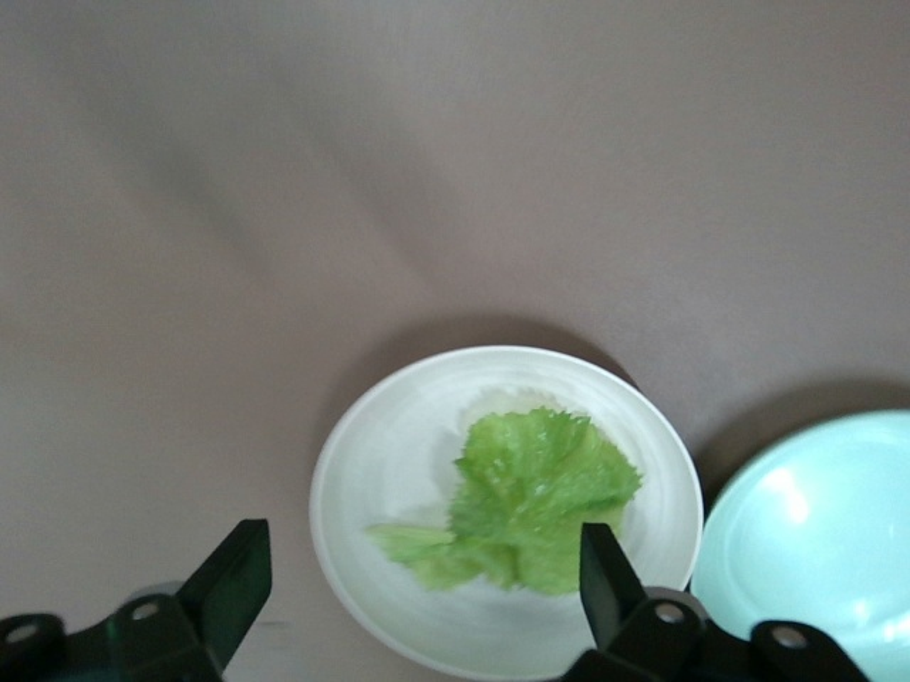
### In this photo, is the gripper on the right or the left side of the lettuce?
Left

### If the goal is alignment with the blue plate seen at 806,533, is the correct sideways move for the gripper right or left?
Right

### If the gripper travels 9 cm the way it's pointing, do its fingertips stop short of the point level with the blue plate seen at 806,533? (yes/no)
Yes

